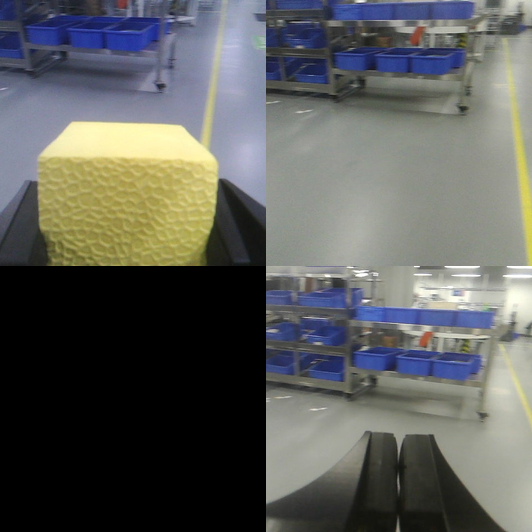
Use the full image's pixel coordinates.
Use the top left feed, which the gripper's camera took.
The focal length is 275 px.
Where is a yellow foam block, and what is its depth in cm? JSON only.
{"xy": [126, 176], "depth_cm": 8.2}
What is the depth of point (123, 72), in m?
3.013
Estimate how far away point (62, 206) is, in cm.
8.5
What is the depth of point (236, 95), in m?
2.449
